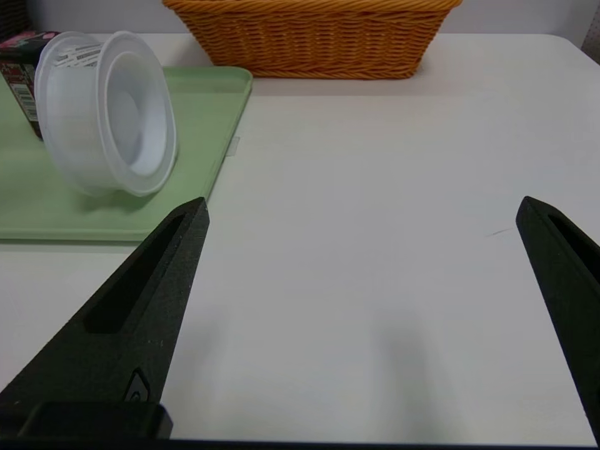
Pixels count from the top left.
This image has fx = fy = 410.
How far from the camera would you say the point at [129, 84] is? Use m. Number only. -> 0.278
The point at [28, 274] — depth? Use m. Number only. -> 0.254
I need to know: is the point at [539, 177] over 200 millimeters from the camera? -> Yes.
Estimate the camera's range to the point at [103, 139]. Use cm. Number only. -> 24.2
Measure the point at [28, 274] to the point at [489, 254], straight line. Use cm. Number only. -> 28.3
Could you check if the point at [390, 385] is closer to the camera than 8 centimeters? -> No.
